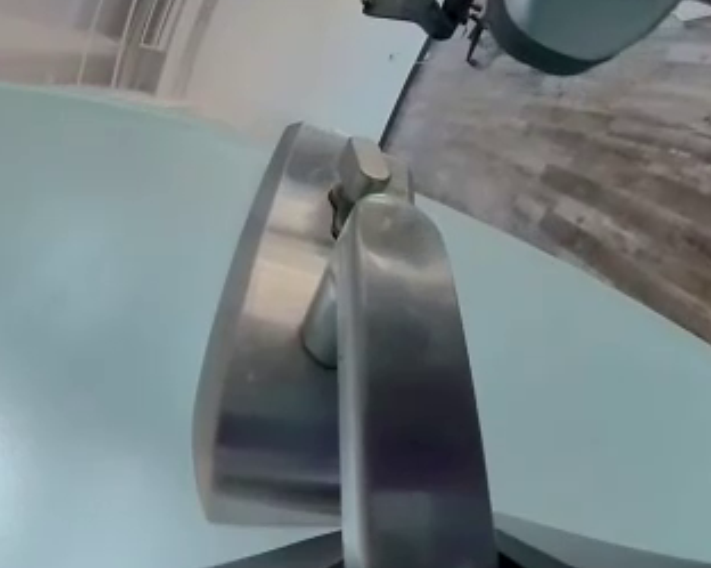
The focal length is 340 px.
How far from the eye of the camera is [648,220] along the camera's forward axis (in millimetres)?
900

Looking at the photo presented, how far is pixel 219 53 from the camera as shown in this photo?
11.921 feet

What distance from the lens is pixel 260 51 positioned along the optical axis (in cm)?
369.0

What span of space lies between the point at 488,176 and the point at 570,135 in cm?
58.8

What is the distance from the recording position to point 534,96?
173.4 centimetres

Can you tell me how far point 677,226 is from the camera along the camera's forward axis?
0.79 m

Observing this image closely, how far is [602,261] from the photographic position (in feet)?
3.38

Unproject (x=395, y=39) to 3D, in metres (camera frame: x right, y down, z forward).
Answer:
(0.337, -2.876, 3.736)

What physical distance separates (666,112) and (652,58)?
35.5 centimetres

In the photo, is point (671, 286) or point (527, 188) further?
point (527, 188)

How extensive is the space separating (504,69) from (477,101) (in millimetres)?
306

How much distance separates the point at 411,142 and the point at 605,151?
249.8 centimetres

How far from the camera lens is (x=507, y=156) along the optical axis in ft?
5.97

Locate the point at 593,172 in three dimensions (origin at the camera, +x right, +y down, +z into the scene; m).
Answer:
(0.943, -0.502, 1.193)

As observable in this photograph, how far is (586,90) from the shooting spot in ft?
4.42

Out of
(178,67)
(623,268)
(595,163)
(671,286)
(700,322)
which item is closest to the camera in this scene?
(700,322)

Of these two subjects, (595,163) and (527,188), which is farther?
(527,188)
